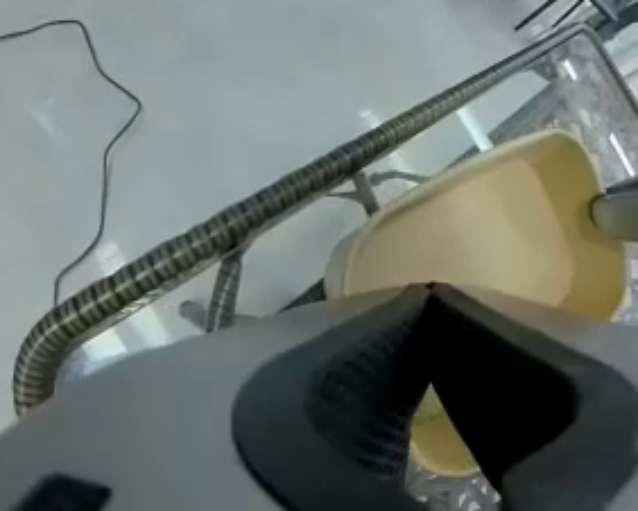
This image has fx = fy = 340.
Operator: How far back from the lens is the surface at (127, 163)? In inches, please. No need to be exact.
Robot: approximately 29 inches
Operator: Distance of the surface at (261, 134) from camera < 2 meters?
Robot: yes
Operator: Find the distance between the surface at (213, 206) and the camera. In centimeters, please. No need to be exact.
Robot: approximately 78 centimeters
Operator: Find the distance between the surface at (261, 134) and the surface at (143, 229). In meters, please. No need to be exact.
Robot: approximately 0.34 meters
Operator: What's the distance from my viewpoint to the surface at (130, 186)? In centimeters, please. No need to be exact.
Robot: approximately 73 centimeters
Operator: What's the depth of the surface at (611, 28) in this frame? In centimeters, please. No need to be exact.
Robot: approximately 123 centimeters
